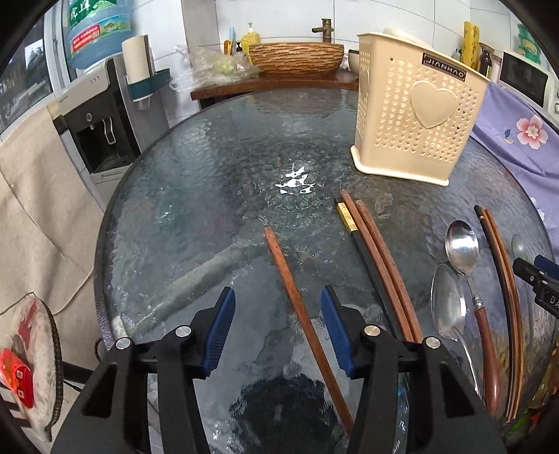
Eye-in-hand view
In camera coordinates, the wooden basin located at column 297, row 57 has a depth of 544 millimeters.
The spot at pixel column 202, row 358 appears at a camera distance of 61 millimeters.
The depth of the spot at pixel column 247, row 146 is 274 millimeters.
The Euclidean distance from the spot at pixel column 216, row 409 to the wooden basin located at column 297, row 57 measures 849 millimeters.
